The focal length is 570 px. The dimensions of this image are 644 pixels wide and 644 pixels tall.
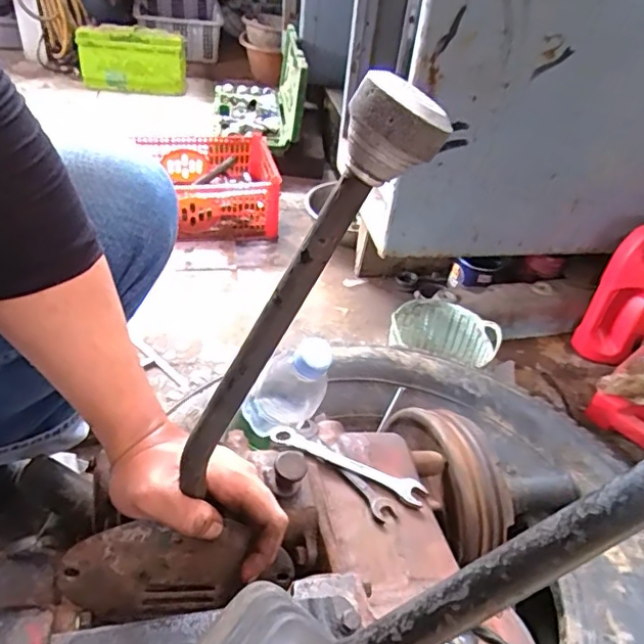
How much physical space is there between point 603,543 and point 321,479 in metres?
0.397

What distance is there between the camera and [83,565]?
1.247ft

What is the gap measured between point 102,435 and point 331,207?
9.98 inches

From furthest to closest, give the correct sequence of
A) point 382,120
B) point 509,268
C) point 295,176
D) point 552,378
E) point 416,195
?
1. point 295,176
2. point 509,268
3. point 552,378
4. point 416,195
5. point 382,120

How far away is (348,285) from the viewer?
122.7cm

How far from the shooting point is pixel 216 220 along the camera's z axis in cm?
126.6

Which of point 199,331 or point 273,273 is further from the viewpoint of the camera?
point 273,273

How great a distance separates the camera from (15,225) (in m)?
0.324

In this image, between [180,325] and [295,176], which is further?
[295,176]

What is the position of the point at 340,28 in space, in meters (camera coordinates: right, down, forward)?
(0.045, -0.692, 1.341)

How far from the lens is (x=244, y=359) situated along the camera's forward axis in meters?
0.296

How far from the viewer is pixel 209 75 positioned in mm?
2006

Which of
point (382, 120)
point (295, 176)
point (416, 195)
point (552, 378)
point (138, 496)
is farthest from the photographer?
point (295, 176)

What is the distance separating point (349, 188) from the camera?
0.790 ft

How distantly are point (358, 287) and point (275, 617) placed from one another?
0.964 metres

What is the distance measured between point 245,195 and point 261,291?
23.8 centimetres

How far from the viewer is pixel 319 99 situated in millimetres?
1741

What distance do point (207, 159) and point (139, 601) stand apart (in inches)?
47.07

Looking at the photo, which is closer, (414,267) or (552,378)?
(552,378)

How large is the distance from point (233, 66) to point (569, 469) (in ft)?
6.001

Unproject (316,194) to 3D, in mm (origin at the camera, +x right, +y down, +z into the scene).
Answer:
(-14, -308, 1381)

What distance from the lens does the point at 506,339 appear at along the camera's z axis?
114.7 cm

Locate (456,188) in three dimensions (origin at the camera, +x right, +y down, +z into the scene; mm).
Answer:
(218, -216, 923)
